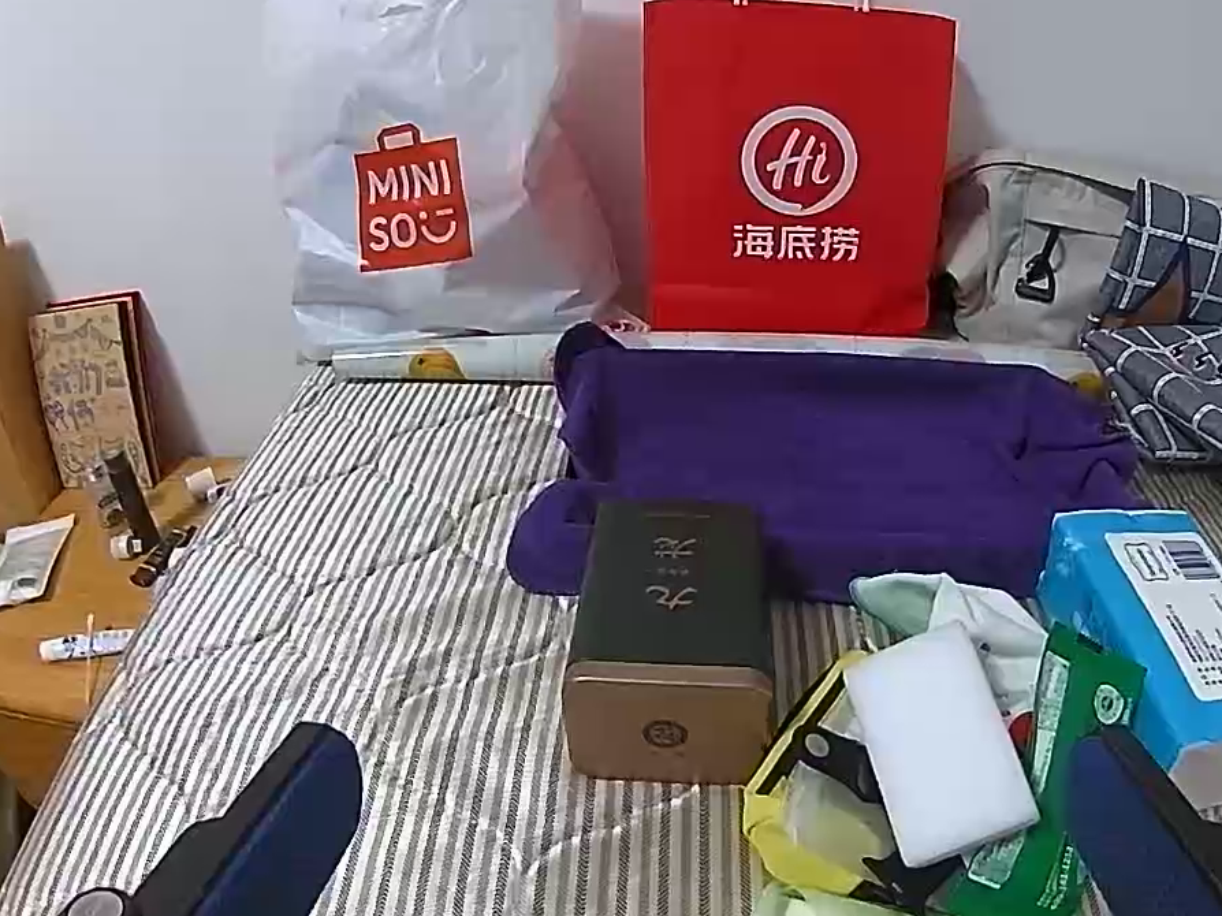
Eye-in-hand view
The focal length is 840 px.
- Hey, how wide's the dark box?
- Around 0.078m, I'd say.
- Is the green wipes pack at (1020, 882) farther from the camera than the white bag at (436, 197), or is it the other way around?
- It's the white bag.
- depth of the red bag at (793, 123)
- 0.568m.
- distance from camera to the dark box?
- Roughly 0.320m from the viewpoint.
